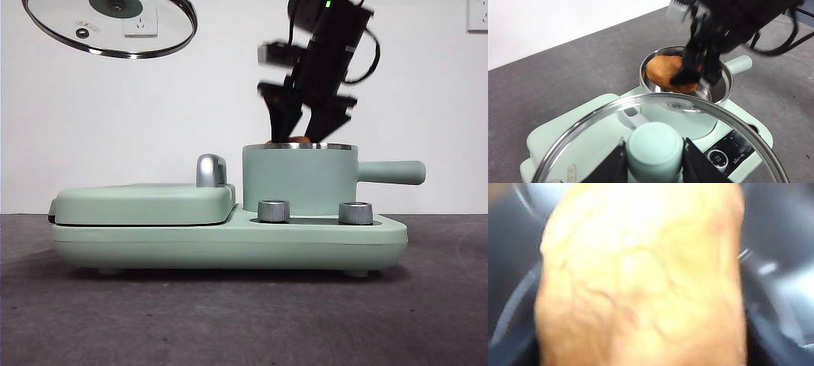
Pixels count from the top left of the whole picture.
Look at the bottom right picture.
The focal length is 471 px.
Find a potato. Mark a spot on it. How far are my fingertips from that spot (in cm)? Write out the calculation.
Where the fingertips would meet: at (647, 328), depth ≈ 12.3 cm
Potato: at (640, 312), depth ≈ 8.9 cm
Ahead = object depth − fingertip depth = 8.9 − 12.3 = -3.4 cm
Right of the fingertips ≈ -0.2 cm
Down from the fingertips ≈ -1.1 cm
Straight-line distance = √(ahead² + right² + down²) = √((-3.4)² + (-0.2)² + (-1.1)²) = 3.6 cm
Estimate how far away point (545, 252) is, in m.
0.102
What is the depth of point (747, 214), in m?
0.134
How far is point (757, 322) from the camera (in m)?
0.111
